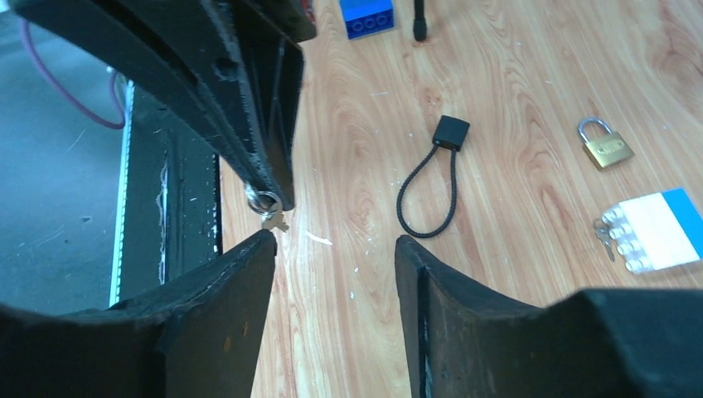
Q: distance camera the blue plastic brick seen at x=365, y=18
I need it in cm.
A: about 45.8 centimetres
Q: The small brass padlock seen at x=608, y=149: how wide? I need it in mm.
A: about 40 millimetres
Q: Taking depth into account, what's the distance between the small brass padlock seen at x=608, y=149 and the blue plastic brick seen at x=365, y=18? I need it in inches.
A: about 12.7 inches
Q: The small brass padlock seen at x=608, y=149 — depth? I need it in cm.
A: about 36.7 centimetres
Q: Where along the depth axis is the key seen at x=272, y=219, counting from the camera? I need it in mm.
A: about 160 millimetres
